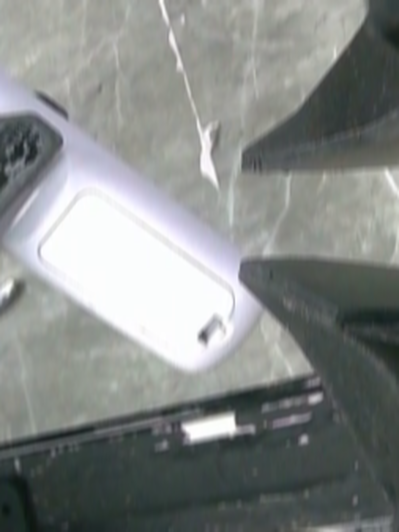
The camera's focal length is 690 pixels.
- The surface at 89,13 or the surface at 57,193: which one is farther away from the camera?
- the surface at 89,13
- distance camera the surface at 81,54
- 37.1 centimetres
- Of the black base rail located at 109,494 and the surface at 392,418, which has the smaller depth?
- the surface at 392,418
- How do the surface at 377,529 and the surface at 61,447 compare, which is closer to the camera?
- the surface at 377,529
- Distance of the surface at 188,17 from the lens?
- 35.0 centimetres
